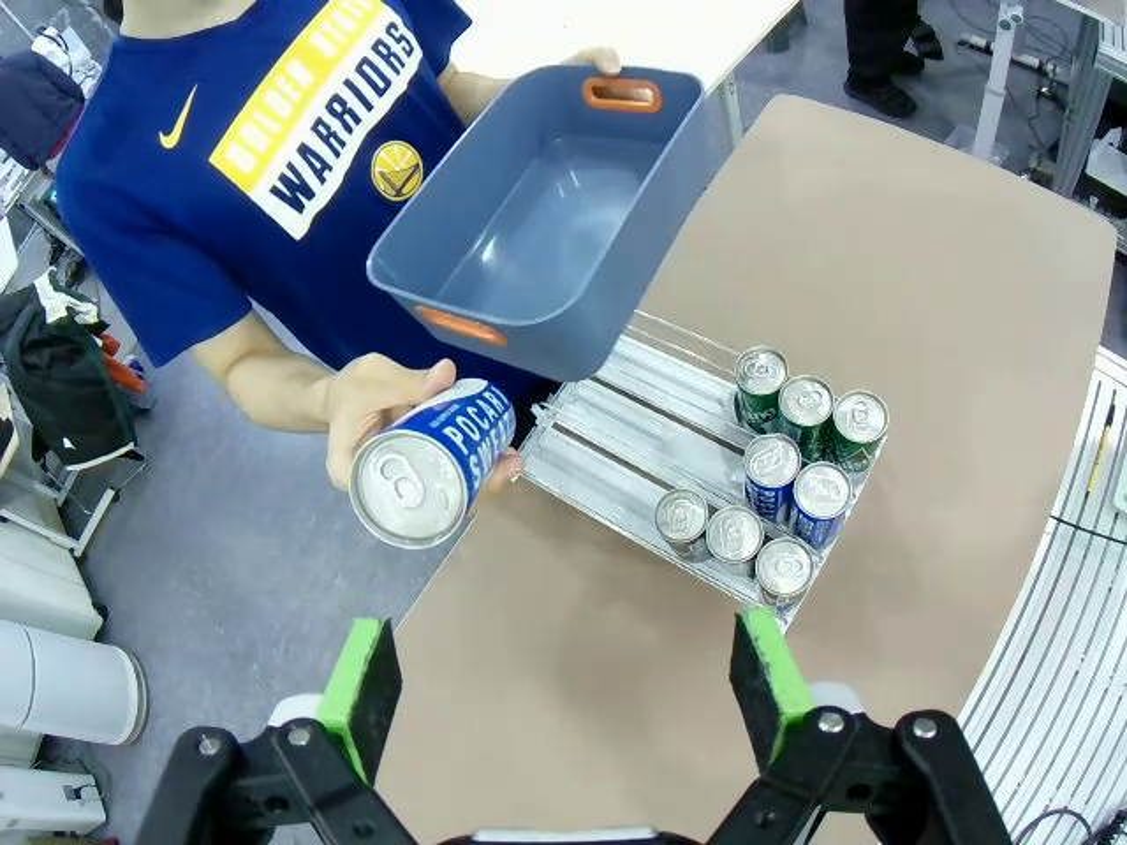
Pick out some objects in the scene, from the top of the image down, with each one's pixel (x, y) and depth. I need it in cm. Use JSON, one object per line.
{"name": "black shoe", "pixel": [925, 39], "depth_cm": 195.8}
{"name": "black shoe", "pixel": [906, 64], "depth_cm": 193.5}
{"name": "black shoe", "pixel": [886, 97], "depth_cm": 184.3}
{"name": "green can", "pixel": [759, 372], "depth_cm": 58.1}
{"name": "green can", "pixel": [805, 402], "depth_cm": 55.5}
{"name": "metal rack tray", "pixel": [657, 418], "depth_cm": 74.3}
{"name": "green can", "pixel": [860, 421], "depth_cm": 53.2}
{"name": "blue can", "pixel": [772, 463], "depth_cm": 54.3}
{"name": "blue can", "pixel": [823, 493], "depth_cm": 51.9}
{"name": "silver can", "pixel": [680, 514], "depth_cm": 56.8}
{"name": "silver can", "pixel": [735, 534], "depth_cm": 54.4}
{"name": "silver can", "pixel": [784, 567], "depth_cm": 52.0}
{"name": "white cylindrical container", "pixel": [94, 692], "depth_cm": 155.8}

